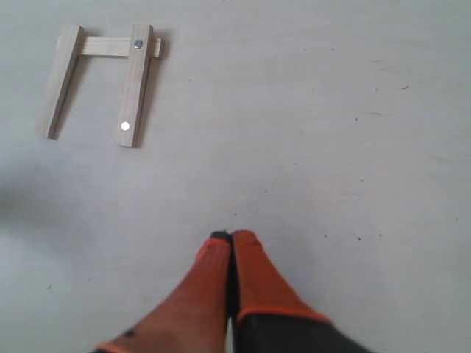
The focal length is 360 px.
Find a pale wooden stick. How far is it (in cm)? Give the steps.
Pixel: (68, 49)
Edge pixels: (43, 135), (74, 26)
Size in pixels = sqrt((74 - 43)^2 + (135 - 26)^2) = 113 px
True size ≈ 10.6 cm
Depth = focal length * true size / size in pixels = 360 * 10.6 / 113 = 33.8 cm
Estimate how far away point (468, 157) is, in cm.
24.7
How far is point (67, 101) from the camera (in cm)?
34.3
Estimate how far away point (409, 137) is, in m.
0.259
